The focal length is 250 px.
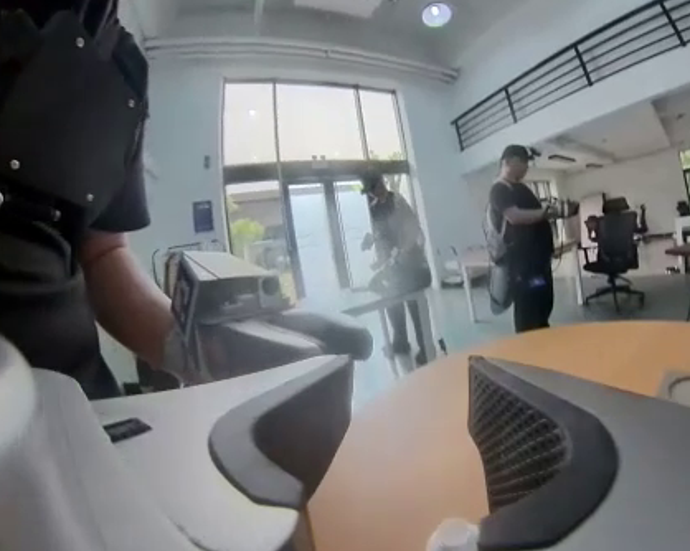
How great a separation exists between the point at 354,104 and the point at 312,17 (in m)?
2.518

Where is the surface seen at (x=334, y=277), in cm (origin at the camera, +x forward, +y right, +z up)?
(593.5, -25.4, -6.1)

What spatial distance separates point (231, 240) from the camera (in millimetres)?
5212

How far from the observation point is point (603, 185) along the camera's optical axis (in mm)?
5279

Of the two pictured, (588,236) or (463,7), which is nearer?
(463,7)

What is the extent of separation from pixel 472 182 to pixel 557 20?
4.836m

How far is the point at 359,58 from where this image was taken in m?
4.875

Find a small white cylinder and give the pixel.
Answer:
(451, 550)

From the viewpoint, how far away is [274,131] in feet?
17.131

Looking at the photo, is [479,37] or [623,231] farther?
[479,37]

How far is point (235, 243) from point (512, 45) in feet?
25.767

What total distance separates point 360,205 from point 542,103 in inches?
194.34

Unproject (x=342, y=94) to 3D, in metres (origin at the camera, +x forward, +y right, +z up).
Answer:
(5.553, -0.295, 4.658)

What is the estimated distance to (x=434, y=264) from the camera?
20.174ft

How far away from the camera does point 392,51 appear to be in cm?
493.9

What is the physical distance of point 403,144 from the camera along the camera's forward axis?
601.6 cm

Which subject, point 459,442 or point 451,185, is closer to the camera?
point 459,442

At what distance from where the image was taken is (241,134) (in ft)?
16.434
